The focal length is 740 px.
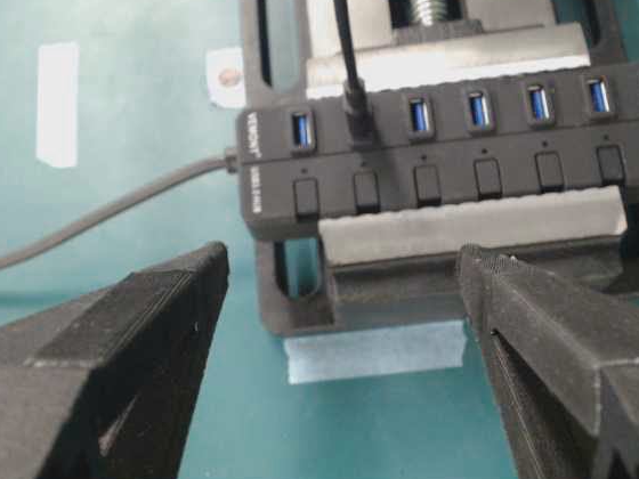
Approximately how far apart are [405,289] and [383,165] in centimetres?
4.3

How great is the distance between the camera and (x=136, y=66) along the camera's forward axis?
341 millimetres

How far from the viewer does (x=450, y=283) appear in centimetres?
25.0

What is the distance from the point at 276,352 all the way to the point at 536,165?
123mm

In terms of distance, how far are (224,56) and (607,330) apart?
275mm

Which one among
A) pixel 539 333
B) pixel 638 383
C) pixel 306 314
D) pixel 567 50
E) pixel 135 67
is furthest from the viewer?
pixel 135 67

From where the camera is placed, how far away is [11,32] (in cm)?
35.3

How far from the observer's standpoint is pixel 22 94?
34.3 cm

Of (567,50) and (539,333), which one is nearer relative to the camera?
(539,333)

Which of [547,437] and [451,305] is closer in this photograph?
[547,437]

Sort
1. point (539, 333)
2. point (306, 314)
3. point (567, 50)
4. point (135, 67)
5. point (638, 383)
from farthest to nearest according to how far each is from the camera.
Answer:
point (135, 67) > point (306, 314) > point (567, 50) > point (539, 333) > point (638, 383)

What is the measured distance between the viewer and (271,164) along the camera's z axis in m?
0.259

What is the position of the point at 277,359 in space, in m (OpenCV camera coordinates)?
(-0.017, 0.048, 0.295)

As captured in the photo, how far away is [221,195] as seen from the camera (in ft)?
1.045

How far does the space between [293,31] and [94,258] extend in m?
0.135

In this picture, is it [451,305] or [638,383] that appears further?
[451,305]

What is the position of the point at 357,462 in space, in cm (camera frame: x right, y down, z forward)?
(1.4, 8.4, 27.9)

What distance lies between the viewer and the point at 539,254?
0.246 m

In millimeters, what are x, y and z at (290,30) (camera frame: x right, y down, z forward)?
(-13, -96, 340)

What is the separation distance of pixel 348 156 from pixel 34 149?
15.7cm

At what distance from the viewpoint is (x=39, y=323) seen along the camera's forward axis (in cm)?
9.7

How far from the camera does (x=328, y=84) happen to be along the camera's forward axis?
10.57 inches

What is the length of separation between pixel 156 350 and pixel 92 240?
0.745 feet
